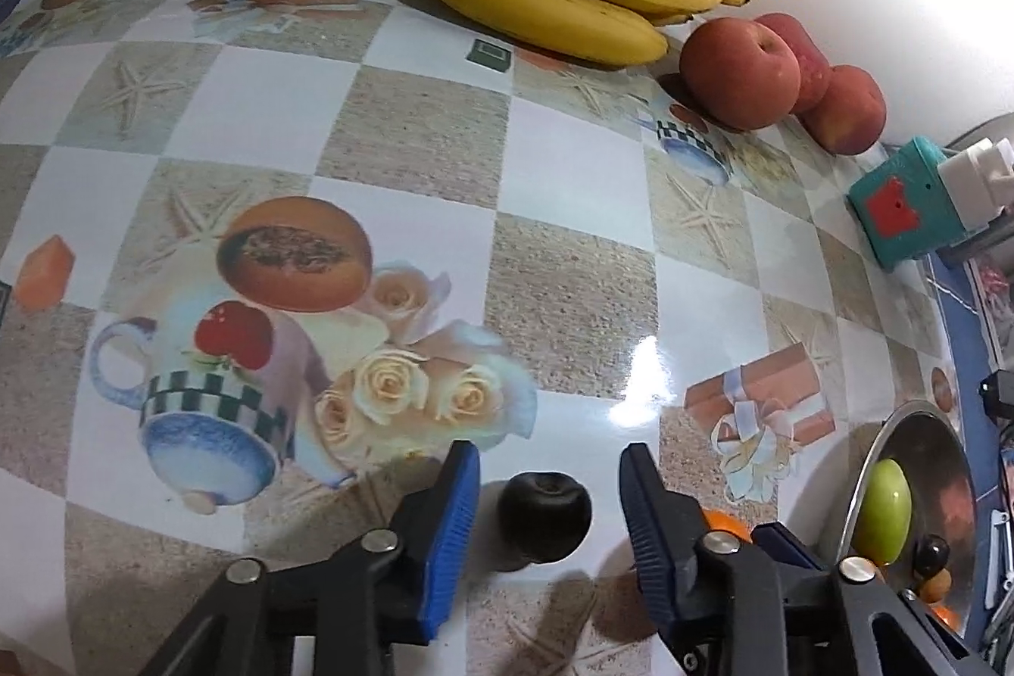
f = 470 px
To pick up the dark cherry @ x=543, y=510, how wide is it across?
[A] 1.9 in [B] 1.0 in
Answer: B
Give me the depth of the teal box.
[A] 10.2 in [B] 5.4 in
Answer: A
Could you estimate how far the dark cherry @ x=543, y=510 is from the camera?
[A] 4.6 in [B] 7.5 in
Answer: A
